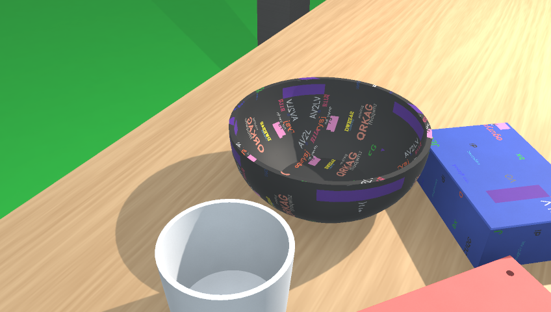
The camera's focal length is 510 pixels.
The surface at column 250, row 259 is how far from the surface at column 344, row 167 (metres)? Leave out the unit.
0.137

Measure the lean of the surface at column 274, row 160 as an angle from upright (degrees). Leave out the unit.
51

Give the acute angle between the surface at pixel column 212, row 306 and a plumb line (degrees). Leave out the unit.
4

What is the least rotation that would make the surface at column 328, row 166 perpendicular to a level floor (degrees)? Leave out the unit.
90

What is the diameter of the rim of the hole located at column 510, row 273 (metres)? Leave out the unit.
0.005

